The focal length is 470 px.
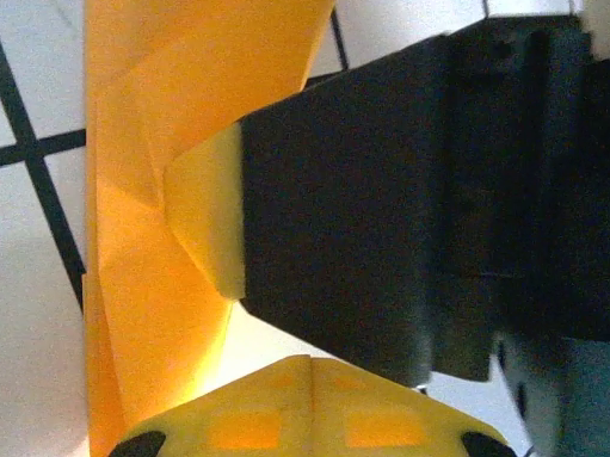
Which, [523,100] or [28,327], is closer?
[523,100]

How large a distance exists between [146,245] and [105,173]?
0.019m

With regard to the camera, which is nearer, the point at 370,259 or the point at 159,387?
the point at 370,259

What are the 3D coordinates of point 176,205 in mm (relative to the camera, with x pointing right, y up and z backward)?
(-30, 5, -108)

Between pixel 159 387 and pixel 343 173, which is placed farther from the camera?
pixel 159 387

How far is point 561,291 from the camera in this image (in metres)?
0.067

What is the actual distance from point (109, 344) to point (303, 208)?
2.46 inches

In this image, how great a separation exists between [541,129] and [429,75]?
0.018m

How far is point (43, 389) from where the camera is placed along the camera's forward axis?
102mm

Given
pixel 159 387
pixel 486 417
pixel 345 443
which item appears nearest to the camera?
pixel 345 443

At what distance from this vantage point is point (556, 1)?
260mm

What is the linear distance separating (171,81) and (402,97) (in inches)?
2.82

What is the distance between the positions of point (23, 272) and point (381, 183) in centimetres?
7.8

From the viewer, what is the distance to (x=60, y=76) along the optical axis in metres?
0.102

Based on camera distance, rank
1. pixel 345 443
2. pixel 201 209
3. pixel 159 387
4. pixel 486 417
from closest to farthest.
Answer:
1. pixel 345 443
2. pixel 201 209
3. pixel 159 387
4. pixel 486 417

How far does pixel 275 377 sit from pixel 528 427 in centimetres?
4.2

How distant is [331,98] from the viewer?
0.074 metres

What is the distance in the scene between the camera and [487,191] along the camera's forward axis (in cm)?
7.1

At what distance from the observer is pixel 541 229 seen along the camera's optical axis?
0.230ft

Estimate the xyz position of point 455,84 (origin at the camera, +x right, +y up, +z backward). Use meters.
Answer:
(0.023, 0.022, -0.071)

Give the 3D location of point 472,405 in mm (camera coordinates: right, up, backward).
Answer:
(73, -77, -209)

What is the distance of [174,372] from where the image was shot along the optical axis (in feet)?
0.396

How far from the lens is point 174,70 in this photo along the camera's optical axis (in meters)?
0.119
